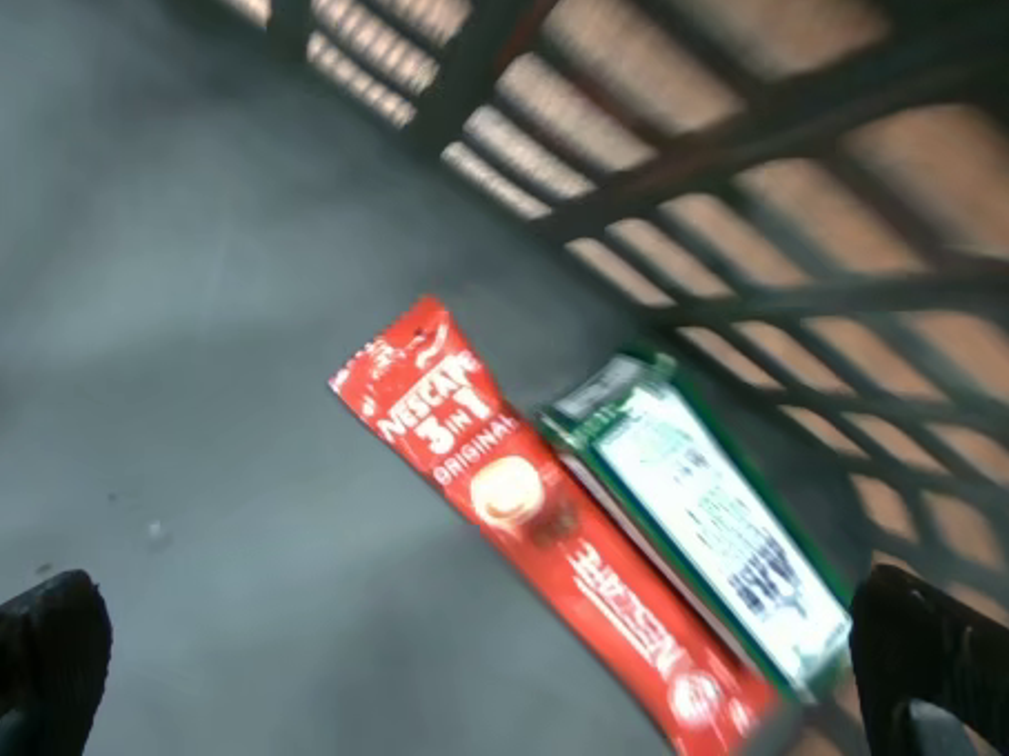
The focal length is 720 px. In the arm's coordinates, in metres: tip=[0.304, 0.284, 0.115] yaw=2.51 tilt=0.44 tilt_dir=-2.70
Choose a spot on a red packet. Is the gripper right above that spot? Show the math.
Red packet: pixel (418, 388)
Spot straight below the gripper: (398, 462)
Error right in the image ≈ 0.005 m
Error up in the image ≈ 0.020 m
Image right, in the arm's axes = (cos(yaw), sin(yaw)) = (cos(2.51), sin(2.51)) = (-0.807, 0.590)
Image up, in the arm's axes = (-sin(yaw), cos(yaw)) = (-0.590, -0.807)
Move = error right · image right + error up · image up = 0.005 · (-0.807, 0.590) + 0.020 · (-0.590, -0.807) = (-0.016, -0.013) m
Goal = tip + move = (0.304, 0.284) + (-0.016, -0.013) = (0.288, 0.271) m
Length of the move = √((-0.016)² + (-0.013)²) = 0.021 m
Lined up (within 0.02 m)? 0.021 ≥ 0.02, so no
